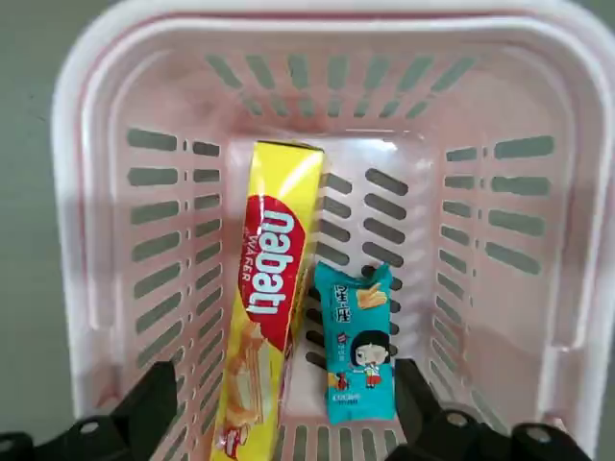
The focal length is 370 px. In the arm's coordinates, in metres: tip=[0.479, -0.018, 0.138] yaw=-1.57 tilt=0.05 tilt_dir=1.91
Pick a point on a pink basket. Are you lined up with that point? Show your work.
Pink basket: at (86, 193)
Going straight down, the gripper lands at: (298, 313)
Gap right in the picture ≈ -0.070 m
Gap up in the picture ≈ 0.072 m
Picture right, in the arm's axes = (cos(yaw), sin(yaw)) = (cos(-1.57), sin(-1.57)) = (0.001, -1.000)
Picture up, in the arm's axes = (-sin(yaw), cos(yaw)) = (1.000, 0.001)
Move = gap right · picture right + gap up · picture up = -0.070 · (0.001, -1.000) + 0.072 · (1.000, 0.001) = (0.072, 0.070) m
Goal = tip + move = (0.479, -0.018) + (0.072, 0.070) = (0.551, 0.052) m
Length of the move = √(0.072² + 0.070²) = 0.100 m
Lined up (within 0.02 m)? 0.100 ≥ 0.02, so no
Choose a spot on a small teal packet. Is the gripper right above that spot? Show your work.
Small teal packet: at (357, 343)
Going straight down, the gripper lands at: (298, 313)
Gap right in the picture ≈ 0.038 m
Gap up in the picture ≈ -0.036 m
Picture right, in the arm's axes = (cos(yaw), sin(yaw)) = (cos(-1.57), sin(-1.57)) = (0.001, -1.000)
Picture up, in the arm's axes = (-sin(yaw), cos(yaw)) = (1.000, 0.001)
Move = gap right · picture right + gap up · picture up = 0.038 · (0.001, -1.000) + (-0.036) · (1.000, 0.001) = (-0.036, -0.038) m
Goal = tip + move = (0.479, -0.018) + (-0.036, -0.038) = (0.443, -0.056) m
Length of the move = √((-0.036)² + (-0.038)²) = 0.052 m
Lined up (within 0.02 m)? 0.052 ≥ 0.02, so no
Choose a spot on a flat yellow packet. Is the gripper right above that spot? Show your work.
Flat yellow packet: at (265, 317)
Going straight down, the gripper lands at: (298, 313)
Gap right in the picture ≈ -0.016 m
Gap up in the picture ≈ 0.005 m
Picture right, in the arm's axes = (cos(yaw), sin(yaw)) = (cos(-1.57), sin(-1.57)) = (0.001, -1.000)
Picture up, in the arm's axes = (-sin(yaw), cos(yaw)) = (1.000, 0.001)
Move = gap right · picture right + gap up · picture up = -0.016 · (0.001, -1.000) + 0.005 · (1.000, 0.001) = (0.005, 0.016) m
Goal = tip + move = (0.479, -0.018) + (0.005, 0.016) = (0.484, -0.002) m
Length of the move = √(0.005² + 0.016²) = 0.017 m
Lined up (within 0.02 m)? 0.017 < 0.02, so yes
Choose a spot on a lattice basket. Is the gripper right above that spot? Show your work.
Lattice basket: at (114, 57)
Going straight down, the gripper lands at: (298, 313)
Gap right in the picture ≈ -0.055 m
Gap up in the picture ≈ 0.118 m
Picture right, in the arm's axes = (cos(yaw), sin(yaw)) = (cos(-1.57), sin(-1.57)) = (0.001, -1.000)
Picture up, in the arm's axes = (-sin(yaw), cos(yaw)) = (1.000, 0.001)
Move = gap right · picture right + gap up · picture up = -0.055 · (0.001, -1.000) + 0.118 · (1.000, 0.001) = (0.118, 0.055) m
Goal = tip + move = (0.479, -0.018) + (0.118, 0.055) = (0.597, 0.037) m
Length of the move = √(0.118² + 0.055²) = 0.130 m
Lined up (within 0.02 m)? 0.130 ≥ 0.02, so no
